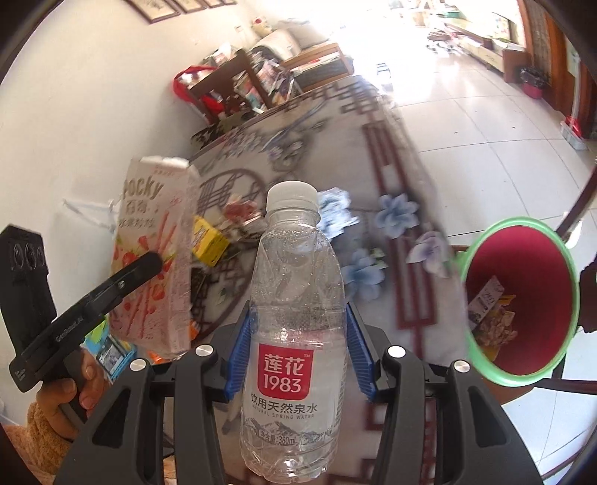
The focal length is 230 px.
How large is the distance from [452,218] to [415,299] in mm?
954

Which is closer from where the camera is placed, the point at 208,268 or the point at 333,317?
the point at 333,317

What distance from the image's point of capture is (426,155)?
112.2 centimetres

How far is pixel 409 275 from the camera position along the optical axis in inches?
8.96

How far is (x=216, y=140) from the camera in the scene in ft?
2.312

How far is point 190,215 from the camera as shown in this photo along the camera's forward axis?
0.169 meters

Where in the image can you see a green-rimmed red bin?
[522,298]

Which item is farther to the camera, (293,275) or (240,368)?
(293,275)

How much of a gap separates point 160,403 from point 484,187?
1356 mm

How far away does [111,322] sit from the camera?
0.471ft

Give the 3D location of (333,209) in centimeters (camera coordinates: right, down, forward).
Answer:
(4.0, -4.9, 26.4)

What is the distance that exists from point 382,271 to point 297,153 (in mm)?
290

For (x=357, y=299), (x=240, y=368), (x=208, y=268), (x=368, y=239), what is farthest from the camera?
(x=208, y=268)

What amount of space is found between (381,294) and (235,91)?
43.13 inches

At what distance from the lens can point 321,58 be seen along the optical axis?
1.527 meters

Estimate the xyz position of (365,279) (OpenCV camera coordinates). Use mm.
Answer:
(76, 32, 252)

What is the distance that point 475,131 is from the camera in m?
1.003

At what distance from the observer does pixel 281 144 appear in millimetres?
465

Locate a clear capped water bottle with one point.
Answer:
(294, 320)
